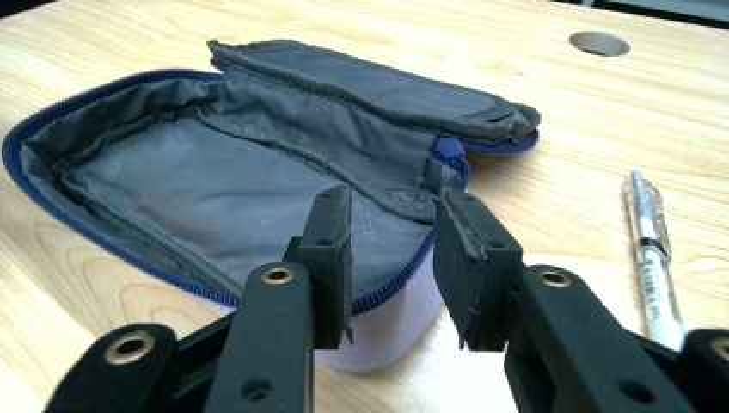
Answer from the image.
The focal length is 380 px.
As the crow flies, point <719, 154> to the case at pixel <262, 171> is 278 mm.
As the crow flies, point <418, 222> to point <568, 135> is 133 mm.
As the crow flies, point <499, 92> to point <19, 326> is 310 mm.
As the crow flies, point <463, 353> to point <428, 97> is 144 mm.
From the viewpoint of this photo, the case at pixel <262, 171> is 212 mm away.
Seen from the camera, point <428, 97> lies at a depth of 222 mm.
